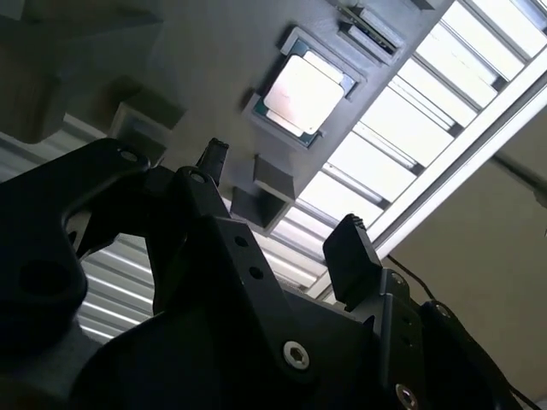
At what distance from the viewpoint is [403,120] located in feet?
0.83

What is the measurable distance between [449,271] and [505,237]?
24.9 centimetres

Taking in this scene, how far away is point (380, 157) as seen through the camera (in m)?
0.27

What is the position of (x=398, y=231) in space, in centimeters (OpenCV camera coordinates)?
(11.3, 2.5, 30.3)

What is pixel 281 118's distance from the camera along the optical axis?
22.8 cm

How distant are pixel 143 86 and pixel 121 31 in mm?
77

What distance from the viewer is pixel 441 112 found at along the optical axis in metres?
0.25

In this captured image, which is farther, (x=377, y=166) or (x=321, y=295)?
(x=321, y=295)

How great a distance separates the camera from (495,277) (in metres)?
1.42

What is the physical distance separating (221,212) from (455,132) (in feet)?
0.76

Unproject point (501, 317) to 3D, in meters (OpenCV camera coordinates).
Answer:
(1.065, 0.527, 1.559)

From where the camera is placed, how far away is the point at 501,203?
122.9cm

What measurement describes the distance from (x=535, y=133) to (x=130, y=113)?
581 mm

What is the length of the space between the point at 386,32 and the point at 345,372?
18.6 centimetres

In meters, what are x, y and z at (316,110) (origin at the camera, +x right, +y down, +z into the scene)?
(0.029, -0.062, 0.224)

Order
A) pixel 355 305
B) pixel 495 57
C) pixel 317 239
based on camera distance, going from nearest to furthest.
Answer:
1. pixel 355 305
2. pixel 495 57
3. pixel 317 239

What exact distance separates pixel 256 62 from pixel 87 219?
175 mm

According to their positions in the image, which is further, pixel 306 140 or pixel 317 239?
pixel 317 239

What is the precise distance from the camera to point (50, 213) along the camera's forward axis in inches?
2.66

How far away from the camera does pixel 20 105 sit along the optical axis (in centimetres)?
9.8

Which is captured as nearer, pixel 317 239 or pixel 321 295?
pixel 317 239

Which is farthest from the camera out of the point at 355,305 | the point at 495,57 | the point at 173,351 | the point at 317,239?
the point at 317,239

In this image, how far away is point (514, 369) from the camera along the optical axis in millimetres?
1820
